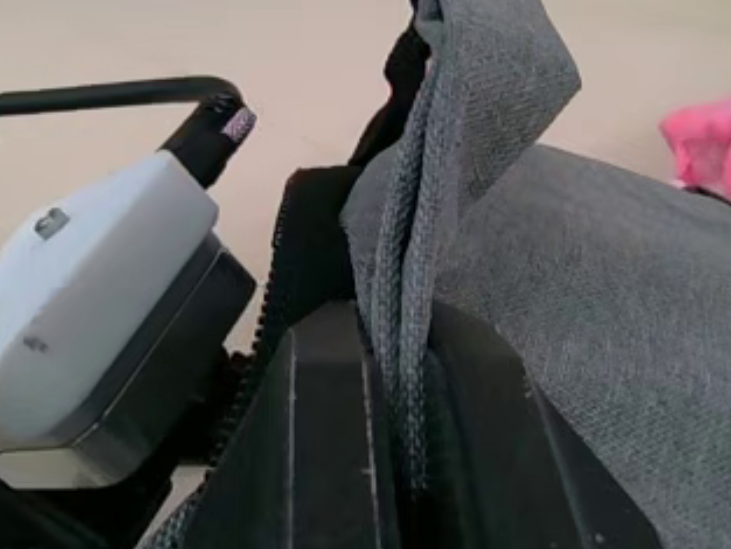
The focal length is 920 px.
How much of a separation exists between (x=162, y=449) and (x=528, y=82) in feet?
0.325

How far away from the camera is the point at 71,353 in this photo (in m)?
0.127

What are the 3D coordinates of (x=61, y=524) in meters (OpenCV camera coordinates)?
(-0.056, 0.046, 0.168)

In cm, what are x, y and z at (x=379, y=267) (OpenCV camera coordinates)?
(0.1, -0.1, 8.9)

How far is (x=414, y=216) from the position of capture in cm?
9.3

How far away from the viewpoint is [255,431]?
0.070m

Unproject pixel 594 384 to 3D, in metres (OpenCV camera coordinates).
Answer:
(0.028, 0.013, 0.115)

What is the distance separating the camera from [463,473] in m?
0.067

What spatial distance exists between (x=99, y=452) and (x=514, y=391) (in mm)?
79

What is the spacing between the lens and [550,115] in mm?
114

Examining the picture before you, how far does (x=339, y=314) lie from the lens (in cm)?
8.8

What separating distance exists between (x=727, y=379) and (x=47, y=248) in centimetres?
10.0

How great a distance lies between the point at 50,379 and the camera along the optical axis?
0.125m

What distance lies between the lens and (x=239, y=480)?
0.217ft

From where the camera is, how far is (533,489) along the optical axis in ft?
0.217
